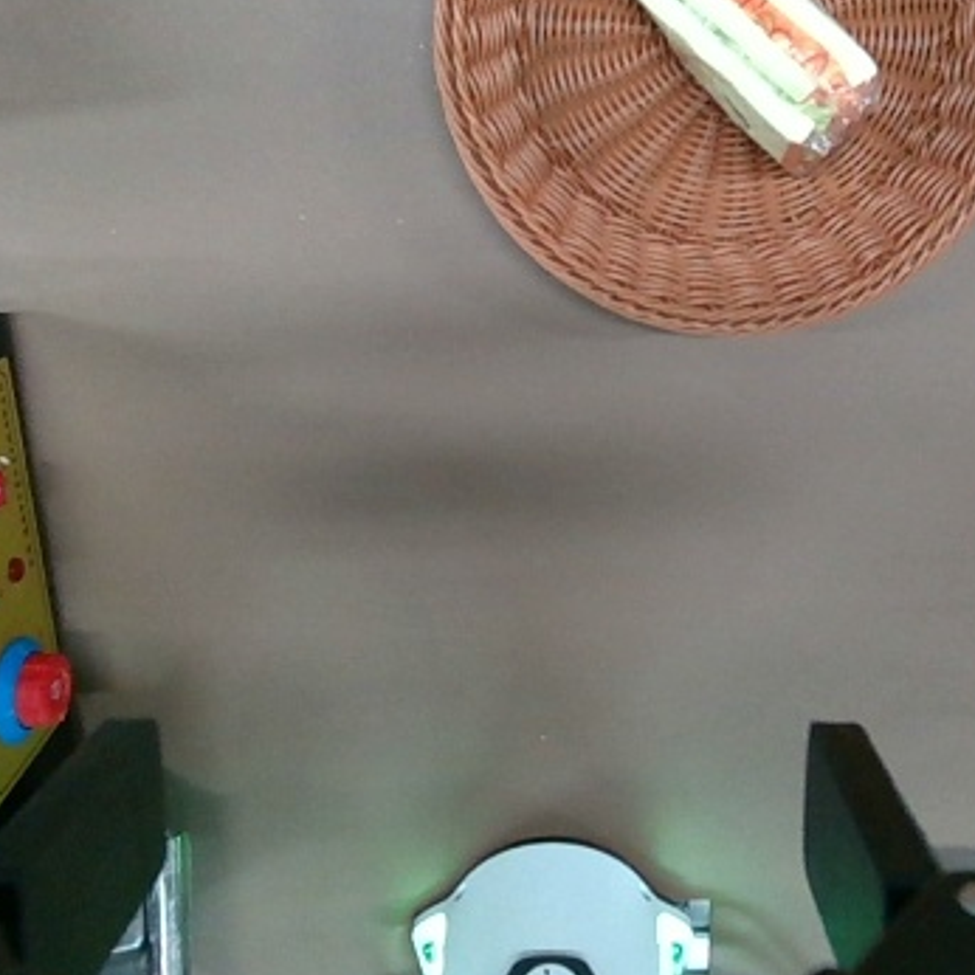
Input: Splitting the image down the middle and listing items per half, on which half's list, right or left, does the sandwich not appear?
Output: left
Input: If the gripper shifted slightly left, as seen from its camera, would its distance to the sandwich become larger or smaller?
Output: larger
